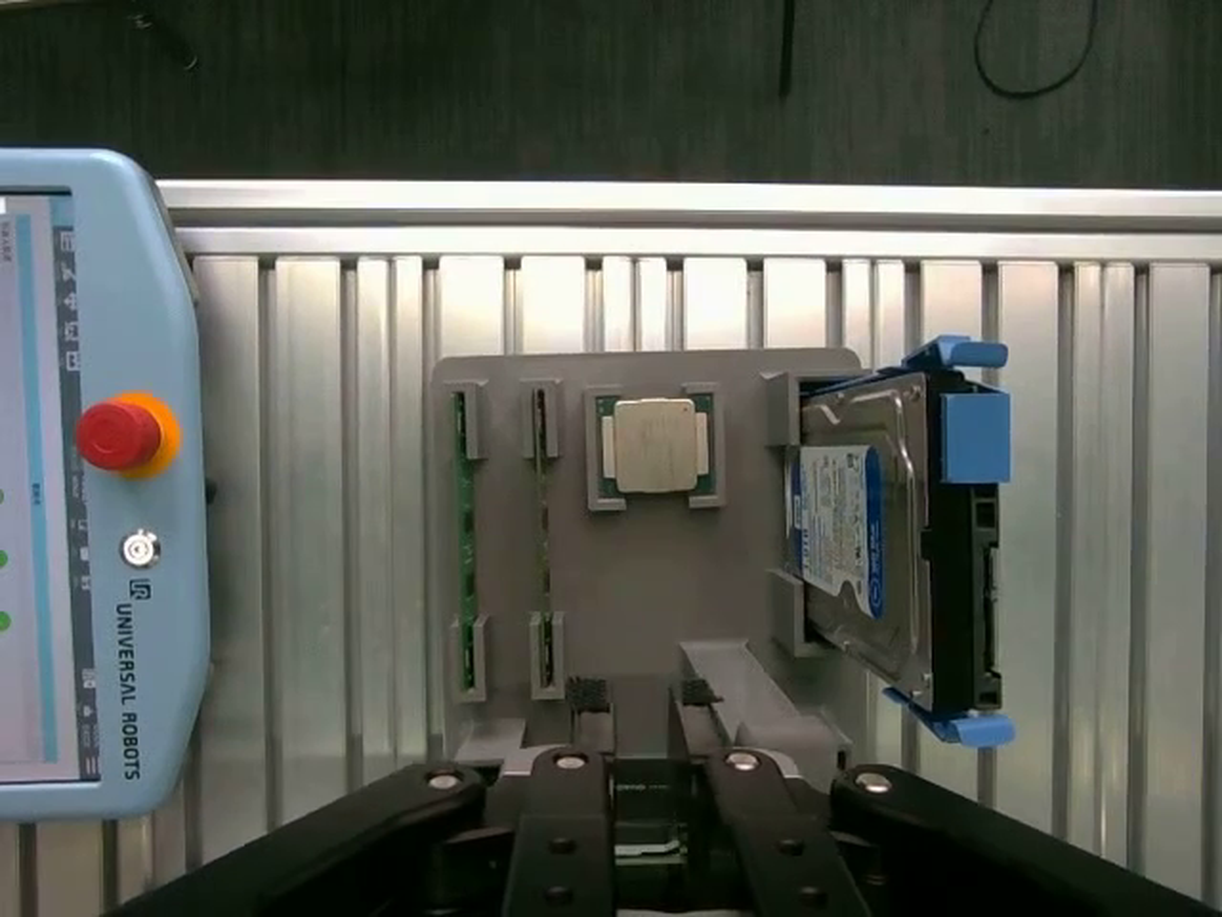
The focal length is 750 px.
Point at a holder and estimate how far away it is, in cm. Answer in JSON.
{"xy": [648, 593], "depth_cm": 36.6}
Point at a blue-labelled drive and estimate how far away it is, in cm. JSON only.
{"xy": [871, 547], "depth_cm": 25.8}
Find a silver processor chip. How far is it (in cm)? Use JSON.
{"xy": [655, 447], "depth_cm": 35.1}
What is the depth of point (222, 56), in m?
1.202
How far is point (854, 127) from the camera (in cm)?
125.3
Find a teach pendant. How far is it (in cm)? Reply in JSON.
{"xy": [96, 480], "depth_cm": 32.5}
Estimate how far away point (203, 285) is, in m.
0.362
